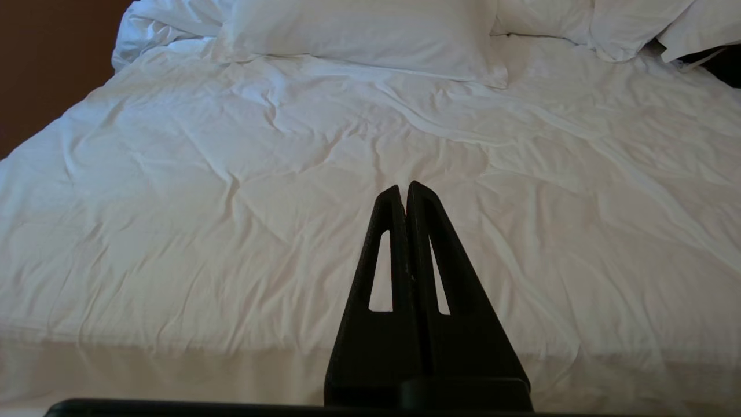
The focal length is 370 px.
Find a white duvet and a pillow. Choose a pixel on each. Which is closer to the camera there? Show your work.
White duvet: at (189, 193), depth ≈ 62.9 cm
Pillow: at (413, 35), depth ≈ 93.5 cm
Compare the depths: 62.9 < 93.5
Closer: white duvet
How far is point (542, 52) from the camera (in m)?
1.041
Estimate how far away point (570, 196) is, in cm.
59.9
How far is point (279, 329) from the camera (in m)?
0.468
